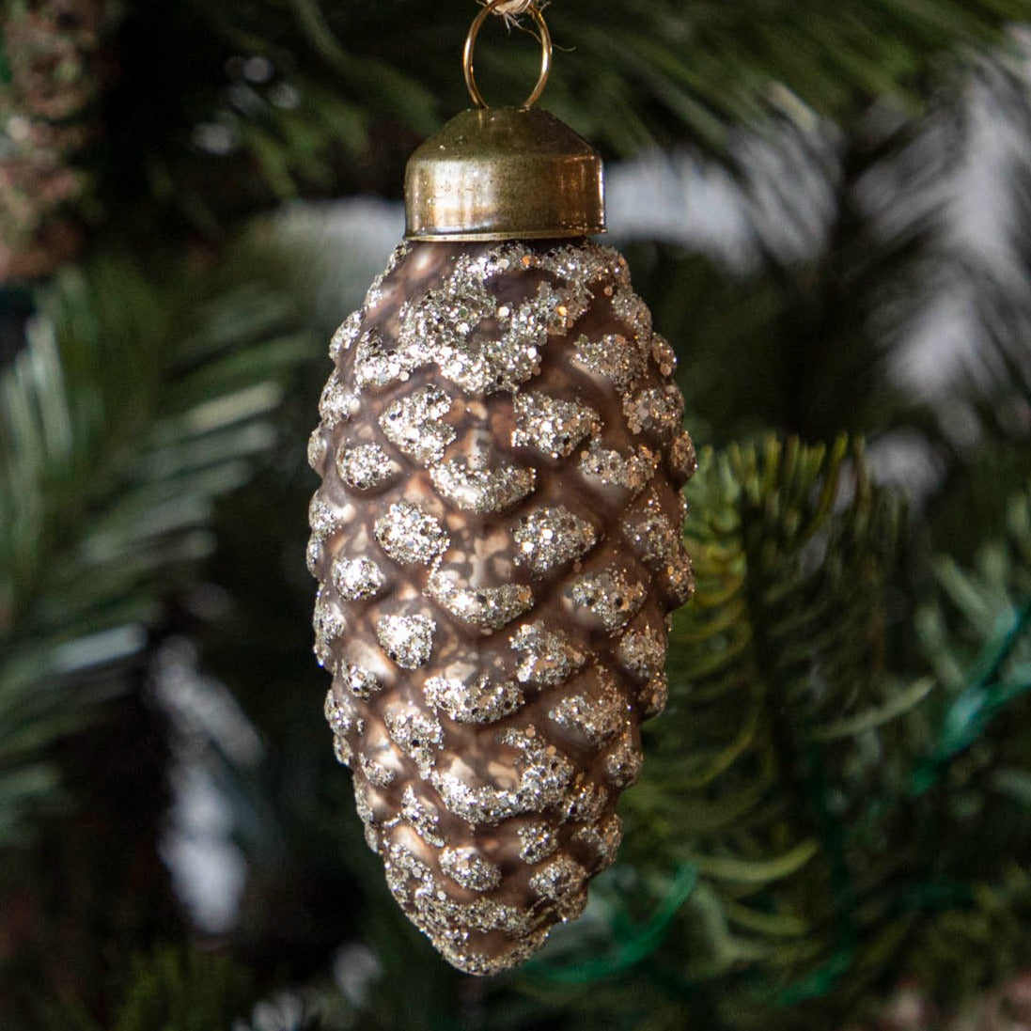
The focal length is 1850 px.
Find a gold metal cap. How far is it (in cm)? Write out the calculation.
Position in the image: (503, 179)
Edge pixels: (404, 183), (601, 176)
Size in pixels = sqrt((601 - 404)^2 + (183 - 176)^2) = 197 px
True size: about 2.2 cm
Distance = focal length * true size / size in pixels = 1850 * 2.2 / 197 = 20.7 cm
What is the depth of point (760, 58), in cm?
26.2
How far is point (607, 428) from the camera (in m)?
0.208
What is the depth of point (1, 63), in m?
0.257
